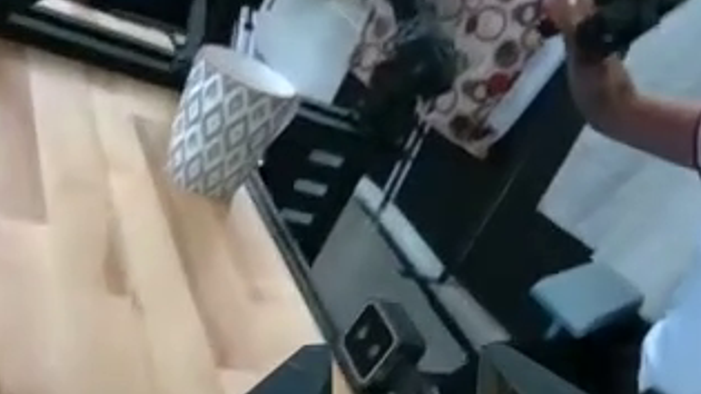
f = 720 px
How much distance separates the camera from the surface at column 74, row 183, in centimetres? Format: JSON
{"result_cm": 53.0}
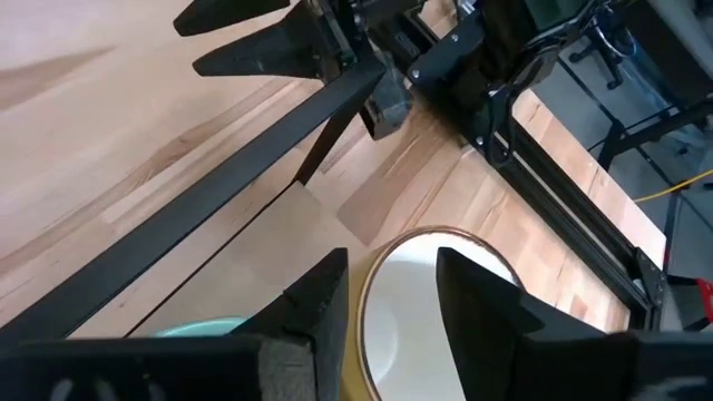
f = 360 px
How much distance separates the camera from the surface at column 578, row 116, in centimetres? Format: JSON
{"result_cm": 214.7}
